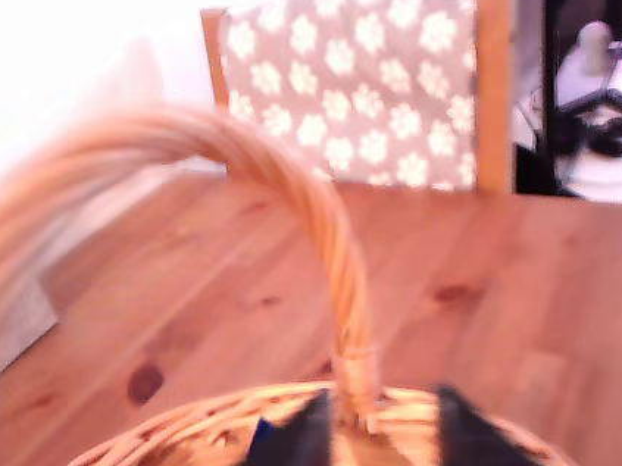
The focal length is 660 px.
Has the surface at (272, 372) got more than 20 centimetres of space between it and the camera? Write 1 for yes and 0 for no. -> 1
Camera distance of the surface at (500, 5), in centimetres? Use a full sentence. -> The estimated depth of the surface at (500, 5) from the camera is 54.5 centimetres.
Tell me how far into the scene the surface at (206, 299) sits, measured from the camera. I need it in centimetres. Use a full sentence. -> The surface at (206, 299) appears at a camera distance of 54.4 centimetres.
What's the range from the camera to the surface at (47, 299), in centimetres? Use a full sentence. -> From where the picture was taken, the surface at (47, 299) is about 59.5 centimetres away.
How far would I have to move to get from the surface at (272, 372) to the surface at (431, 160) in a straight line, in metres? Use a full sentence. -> The estimated distance from the surface at (431, 160) to the surface at (272, 372) is 0.279 metres.
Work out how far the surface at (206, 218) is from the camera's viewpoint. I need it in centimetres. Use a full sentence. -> Along the camera's viewing axis, the surface at (206, 218) is 67.0 centimetres out.
